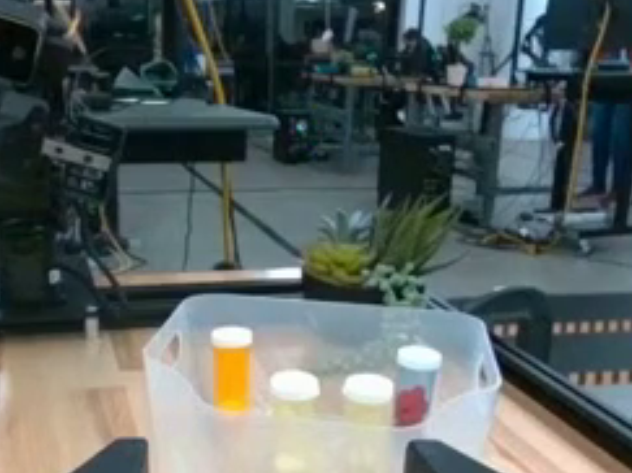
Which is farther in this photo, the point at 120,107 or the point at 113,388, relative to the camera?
the point at 120,107

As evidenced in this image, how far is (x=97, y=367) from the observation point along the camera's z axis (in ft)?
2.151

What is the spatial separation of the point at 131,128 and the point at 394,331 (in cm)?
70.8

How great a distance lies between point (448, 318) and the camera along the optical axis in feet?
1.835

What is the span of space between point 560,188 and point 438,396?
4.534 meters

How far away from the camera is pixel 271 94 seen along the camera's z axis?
5.677 m

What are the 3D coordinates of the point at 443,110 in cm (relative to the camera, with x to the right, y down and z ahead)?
(75.2, -75.6, 545.2)

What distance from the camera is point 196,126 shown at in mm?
1214

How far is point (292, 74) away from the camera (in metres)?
5.665

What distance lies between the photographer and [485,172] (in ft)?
16.992

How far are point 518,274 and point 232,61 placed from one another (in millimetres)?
2397

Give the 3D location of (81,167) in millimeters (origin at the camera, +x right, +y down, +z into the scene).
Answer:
(-161, -47, 572)

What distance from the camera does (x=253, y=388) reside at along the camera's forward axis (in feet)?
1.950

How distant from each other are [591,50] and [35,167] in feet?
14.312

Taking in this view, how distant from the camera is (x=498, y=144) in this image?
518.6 centimetres

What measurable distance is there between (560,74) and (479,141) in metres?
0.677

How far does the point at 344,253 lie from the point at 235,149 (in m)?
0.537

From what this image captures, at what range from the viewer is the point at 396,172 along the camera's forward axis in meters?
5.364

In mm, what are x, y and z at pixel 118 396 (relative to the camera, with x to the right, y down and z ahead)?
(-145, 117, 601)
